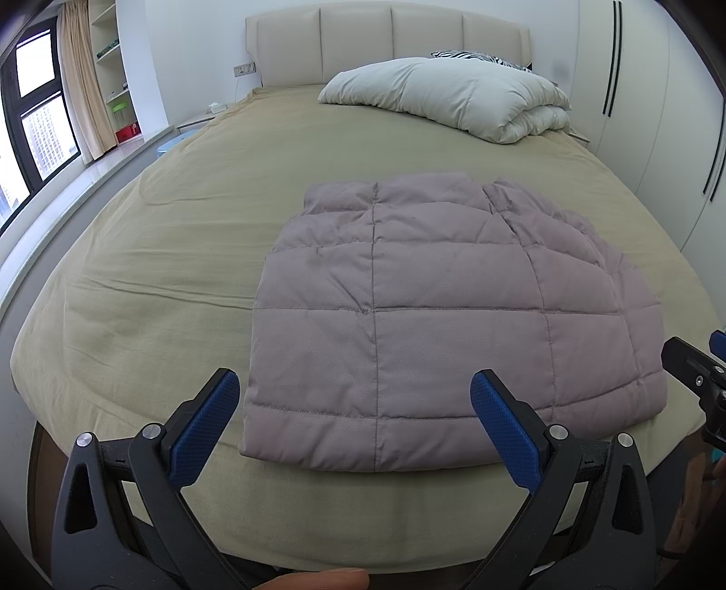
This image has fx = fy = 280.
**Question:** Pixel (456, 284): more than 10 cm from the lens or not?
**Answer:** yes

